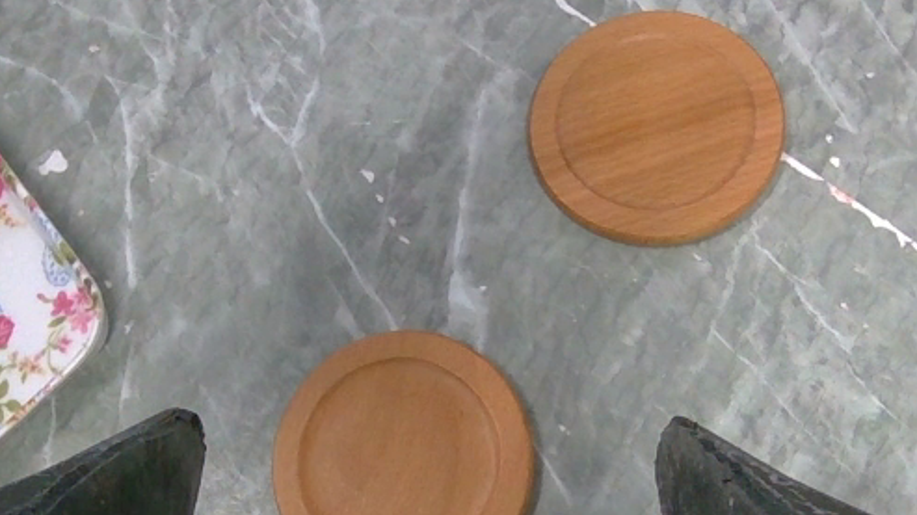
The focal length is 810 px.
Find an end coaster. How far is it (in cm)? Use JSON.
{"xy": [659, 103], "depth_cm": 28.9}
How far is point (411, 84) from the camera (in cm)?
31.3
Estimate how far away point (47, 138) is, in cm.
33.5
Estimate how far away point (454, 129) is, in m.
0.31
